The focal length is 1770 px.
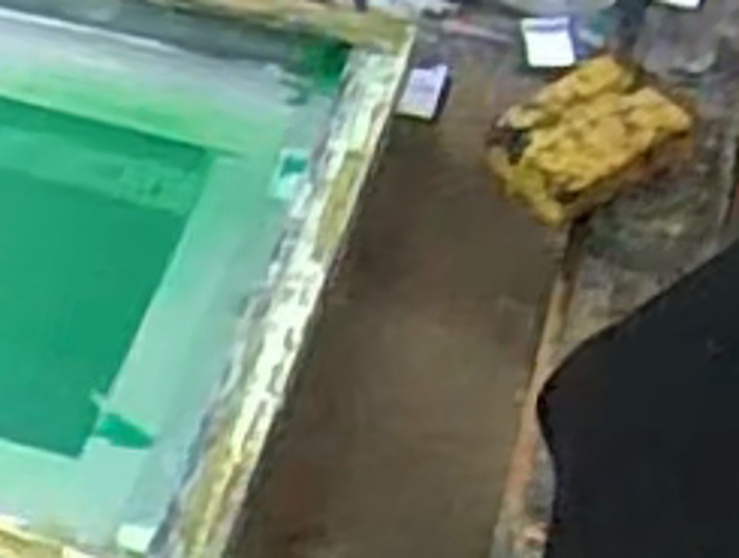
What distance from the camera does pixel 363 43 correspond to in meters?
1.042

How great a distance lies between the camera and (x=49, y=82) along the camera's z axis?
3.428 ft

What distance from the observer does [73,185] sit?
99.1cm

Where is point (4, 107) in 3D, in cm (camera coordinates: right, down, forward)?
(-21.2, -10.0, 102.3)

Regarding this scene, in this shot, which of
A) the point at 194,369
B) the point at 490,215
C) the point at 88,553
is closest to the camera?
the point at 88,553

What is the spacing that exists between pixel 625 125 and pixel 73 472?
363 mm

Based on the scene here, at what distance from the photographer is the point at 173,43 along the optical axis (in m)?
1.062

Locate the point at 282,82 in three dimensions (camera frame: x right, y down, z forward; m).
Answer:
(-0.052, -0.116, 1.042)

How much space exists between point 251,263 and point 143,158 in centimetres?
9.8

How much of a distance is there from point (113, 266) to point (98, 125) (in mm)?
111

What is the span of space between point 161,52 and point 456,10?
18.5cm

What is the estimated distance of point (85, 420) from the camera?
0.892 meters

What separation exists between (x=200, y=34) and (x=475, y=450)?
0.982 feet

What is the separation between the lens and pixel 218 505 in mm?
812

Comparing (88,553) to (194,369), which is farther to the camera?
(194,369)

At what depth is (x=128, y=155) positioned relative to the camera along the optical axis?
1.016m

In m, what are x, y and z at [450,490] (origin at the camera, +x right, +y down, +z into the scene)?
(0.045, 0.115, 0.985)

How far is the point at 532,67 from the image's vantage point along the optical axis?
1087 millimetres

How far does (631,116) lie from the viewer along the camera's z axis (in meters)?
1.000

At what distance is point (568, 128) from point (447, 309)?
12.2 centimetres

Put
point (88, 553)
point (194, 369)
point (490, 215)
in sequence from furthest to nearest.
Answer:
point (490, 215) > point (194, 369) > point (88, 553)

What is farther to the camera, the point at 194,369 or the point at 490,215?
the point at 490,215
